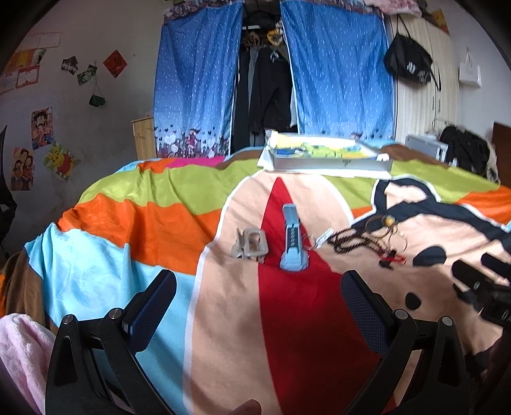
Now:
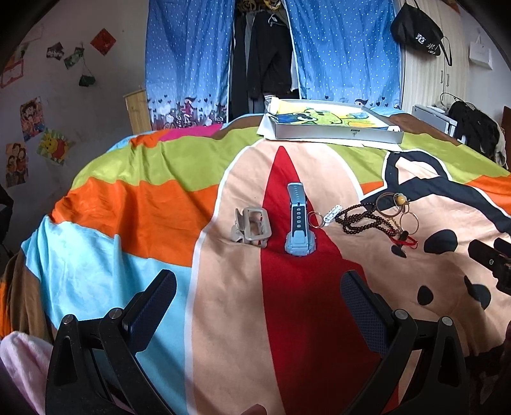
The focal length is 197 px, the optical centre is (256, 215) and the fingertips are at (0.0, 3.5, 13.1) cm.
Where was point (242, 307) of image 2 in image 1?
[240, 311]
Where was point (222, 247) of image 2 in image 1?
[223, 260]
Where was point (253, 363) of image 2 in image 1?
[249, 360]
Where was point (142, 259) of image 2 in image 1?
[149, 266]
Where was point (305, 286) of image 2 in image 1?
[299, 295]
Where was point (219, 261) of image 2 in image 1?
[220, 271]
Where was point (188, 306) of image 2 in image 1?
[191, 308]
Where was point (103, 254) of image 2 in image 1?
[112, 260]
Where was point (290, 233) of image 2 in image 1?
[285, 252]
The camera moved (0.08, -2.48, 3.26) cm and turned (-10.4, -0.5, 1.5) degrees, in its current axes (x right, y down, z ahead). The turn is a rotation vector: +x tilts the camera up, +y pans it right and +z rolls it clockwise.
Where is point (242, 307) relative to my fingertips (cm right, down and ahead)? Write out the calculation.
Match in image 1: (240, 311)
Lens distortion: small
Corrected for the turn = (240, 311) rotated by (10.4, 0.5, -1.5) degrees = (245, 270)
Shift in y = 270 - 307 = -37 px
Pixels from centre = 270 - 215 = 55 px
Depth = (focal length × move down - pixels from centre × move ahead) / shift = (197 × (-2.48) - 55 × 3.26) / (-37) = (-488.56 - 179.3) / (-37) = -667.86 / (-37) = 18.1 cm
Right of the camera ≈ -1.4 cm
Down from the camera ≈ 9.3 cm
From the fingertips = (right, down, depth) - fingertips = (-1.4, 9.3, 18.1) - (0.0, 3.5, 13.1) = (-1.4, 5.8, 5.0) cm
Between the fingers? no
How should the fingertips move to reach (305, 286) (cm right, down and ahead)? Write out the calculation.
Match in image 1: (299, 295)
Lens distortion: small
Corrected for the turn = (299, 295) rotated by (10.4, 0.5, -1.5) degrees = (300, 255)
Shift in y = 255 - 286 = -31 px
Pixels from centre = 255 - 215 = 40 px
Depth = (focal length × move down - pixels from centre × move ahead) / shift = (197 × (-2.48) - 40 × 3.26) / (-31) = (-488.56 - 130.4) / (-31) = -618.96 / (-31) = 20.0 cm
Right of the camera ≈ 5.4 cm
Down from the camera ≈ 7.8 cm
From the fingertips = (right, down, depth) - fingertips = (5.4, 7.8, 20.0) - (0.0, 3.5, 13.1) = (5.4, 4.3, 6.9) cm
Between the fingers? no
